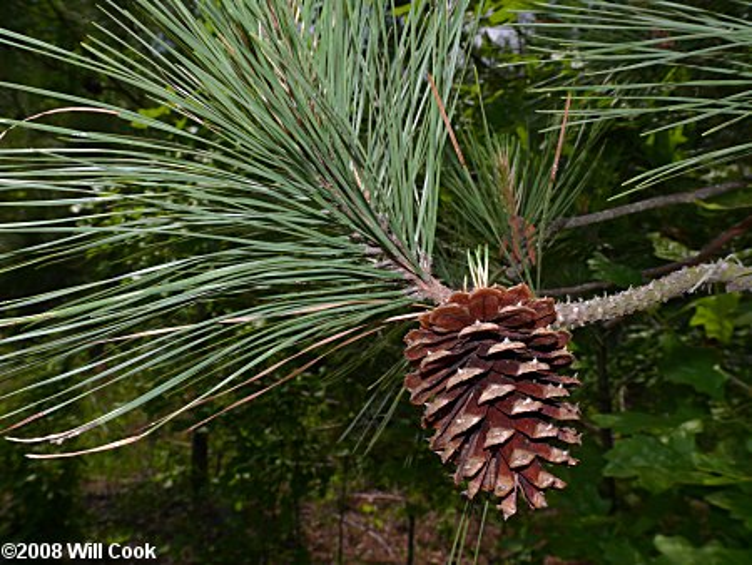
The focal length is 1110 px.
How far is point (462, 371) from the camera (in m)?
0.48
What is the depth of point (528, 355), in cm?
48.7
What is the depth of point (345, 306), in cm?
51.3
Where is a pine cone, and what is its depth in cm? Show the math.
Pixel: (495, 391)
Edges: (472, 293), (515, 510)
Apparent size = sqrt((515 - 472)**2 + (510 - 293)**2) = 221 px
Physical size ~ 9.7 cm
Depth = focal length * physical size / apparent size = 1110 * 9.7 / 221 = 48.7 cm
